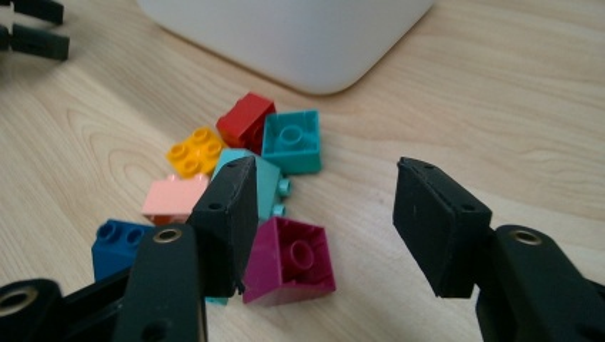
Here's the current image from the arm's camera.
Can you measure the surface at (22, 70) to the surface at (210, 70)? [metres] Leave out the unit. 0.20
Check whether the camera can see a magenta brick. Yes
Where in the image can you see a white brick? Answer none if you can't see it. none
What distance separates the surface at (43, 251) from the camera? [metres] Leave out the unit. 0.18
